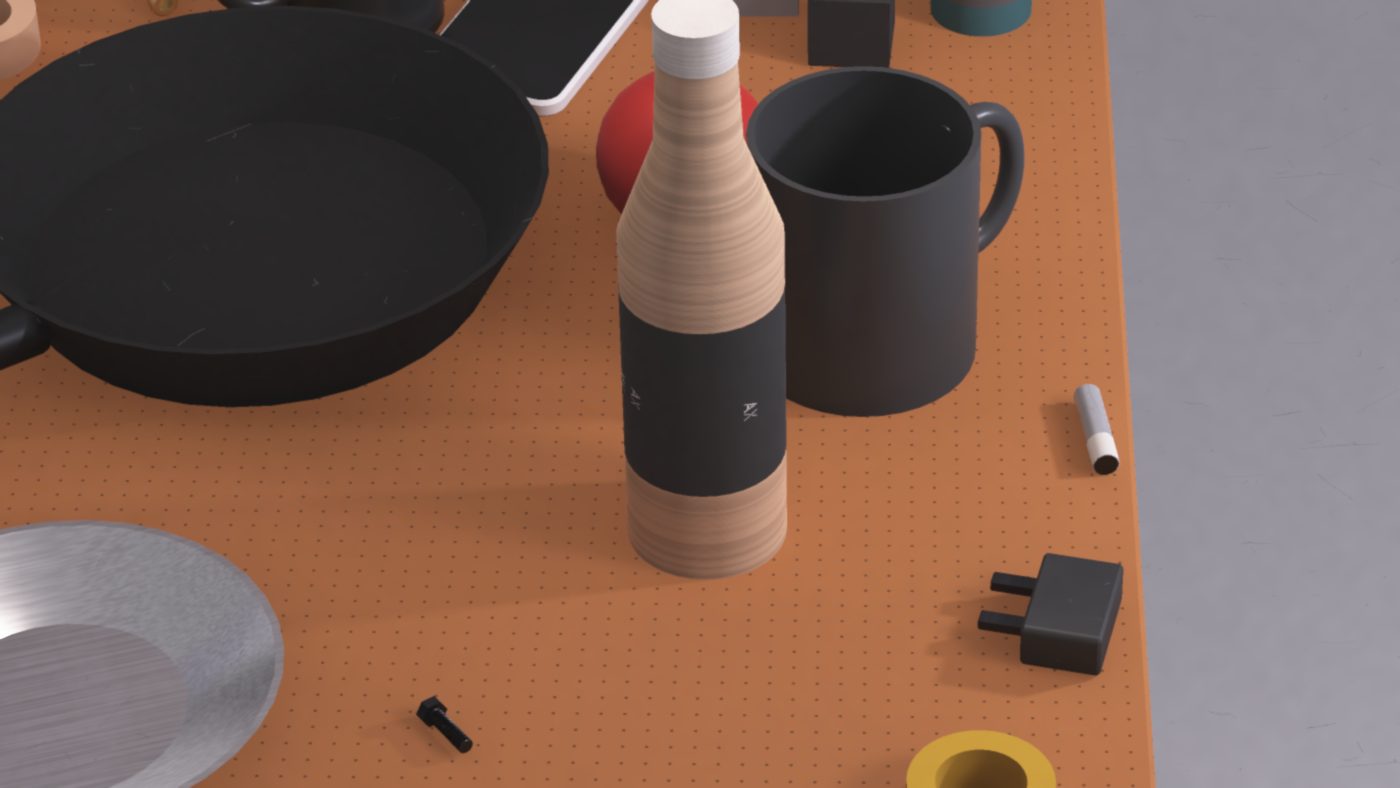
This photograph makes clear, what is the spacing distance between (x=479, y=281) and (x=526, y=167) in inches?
3.31

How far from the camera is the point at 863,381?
1696mm

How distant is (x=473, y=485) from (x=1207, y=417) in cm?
128.8

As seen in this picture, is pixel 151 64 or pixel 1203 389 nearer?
pixel 151 64

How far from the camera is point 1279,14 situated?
3.269m

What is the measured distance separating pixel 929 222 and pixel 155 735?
13.72 inches

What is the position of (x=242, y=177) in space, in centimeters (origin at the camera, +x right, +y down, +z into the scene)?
(-19.1, -9.0, 183.4)

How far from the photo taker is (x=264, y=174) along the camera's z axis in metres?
1.835

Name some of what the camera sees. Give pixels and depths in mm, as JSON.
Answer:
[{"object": "bolt", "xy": [443, 723], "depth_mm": 1564}, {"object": "plug", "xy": [1062, 612], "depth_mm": 1587}]

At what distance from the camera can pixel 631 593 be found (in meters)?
1.628

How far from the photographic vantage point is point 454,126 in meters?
1.833

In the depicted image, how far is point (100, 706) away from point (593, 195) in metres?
0.358

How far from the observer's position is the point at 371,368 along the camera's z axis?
5.633ft

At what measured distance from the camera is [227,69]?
186.0 cm

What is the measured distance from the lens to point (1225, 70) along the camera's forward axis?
3.213 meters

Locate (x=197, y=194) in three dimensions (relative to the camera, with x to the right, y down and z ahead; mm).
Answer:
(-208, -83, 1825)

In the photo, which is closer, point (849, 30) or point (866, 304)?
point (866, 304)

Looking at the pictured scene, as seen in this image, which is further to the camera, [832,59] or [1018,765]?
[832,59]
